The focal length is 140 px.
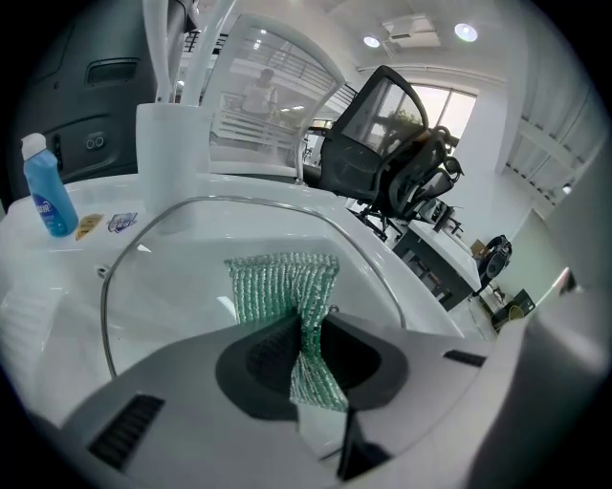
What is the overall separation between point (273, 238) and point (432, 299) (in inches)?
8.17

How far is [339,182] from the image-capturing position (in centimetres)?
62.8

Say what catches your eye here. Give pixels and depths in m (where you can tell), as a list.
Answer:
- white holder (173, 153)
- cloth (276, 283): 0.104 m
- blue bottle (47, 201)

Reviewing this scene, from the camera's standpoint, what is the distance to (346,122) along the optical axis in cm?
48.0

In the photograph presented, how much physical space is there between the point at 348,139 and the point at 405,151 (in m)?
0.451

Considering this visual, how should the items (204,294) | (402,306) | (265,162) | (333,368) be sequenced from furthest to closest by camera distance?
(265,162), (204,294), (402,306), (333,368)

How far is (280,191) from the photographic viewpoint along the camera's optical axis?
221 millimetres

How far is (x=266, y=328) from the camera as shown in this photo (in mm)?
75

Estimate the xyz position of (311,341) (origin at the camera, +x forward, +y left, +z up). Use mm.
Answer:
(95, -4, -74)

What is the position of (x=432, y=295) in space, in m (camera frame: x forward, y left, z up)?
(0.139, -0.157, -0.067)

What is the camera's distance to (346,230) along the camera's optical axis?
216 millimetres

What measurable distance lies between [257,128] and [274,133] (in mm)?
79

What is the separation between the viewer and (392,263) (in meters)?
0.174

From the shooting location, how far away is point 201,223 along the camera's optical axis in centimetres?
13.3

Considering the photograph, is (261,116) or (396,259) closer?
(396,259)

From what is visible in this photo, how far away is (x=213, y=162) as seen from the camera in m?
0.363

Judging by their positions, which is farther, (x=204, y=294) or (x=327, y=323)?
(x=204, y=294)

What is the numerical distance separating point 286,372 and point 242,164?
536 millimetres
